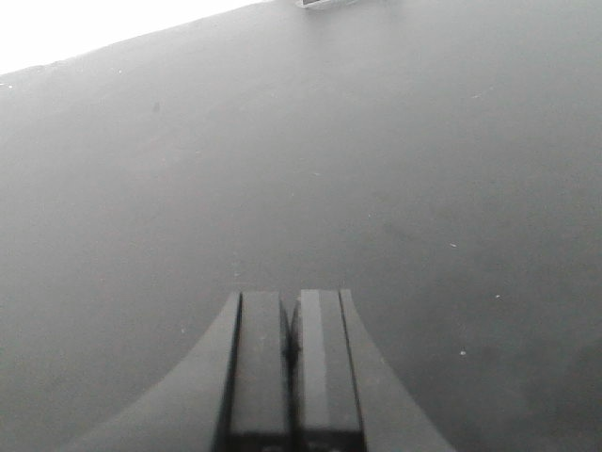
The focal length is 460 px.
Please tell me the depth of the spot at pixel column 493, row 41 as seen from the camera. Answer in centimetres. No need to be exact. 47 centimetres
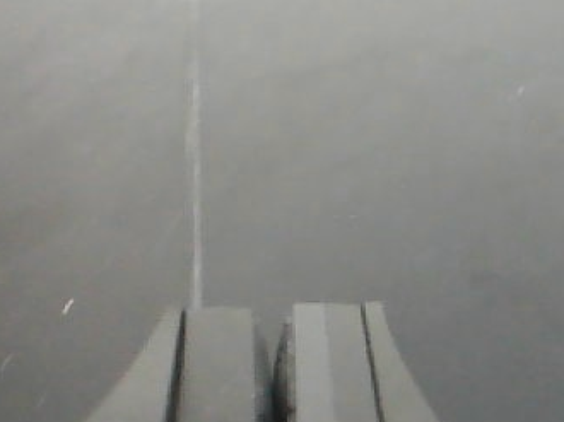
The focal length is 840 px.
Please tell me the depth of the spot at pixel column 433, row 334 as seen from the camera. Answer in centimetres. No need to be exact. 27 centimetres
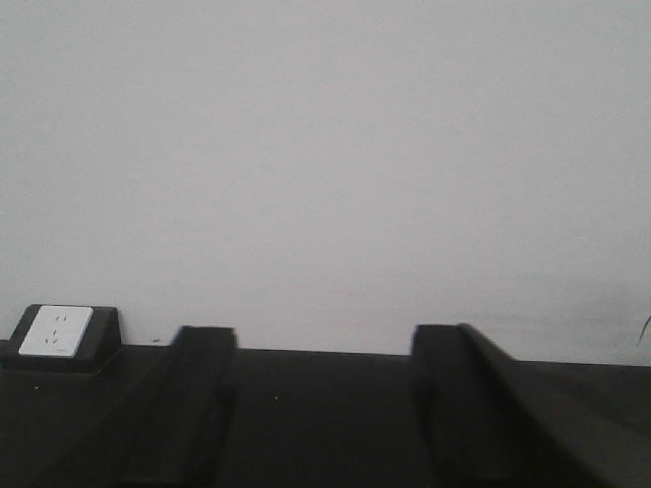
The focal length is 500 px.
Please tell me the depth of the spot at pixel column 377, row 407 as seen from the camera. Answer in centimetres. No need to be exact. 70 centimetres
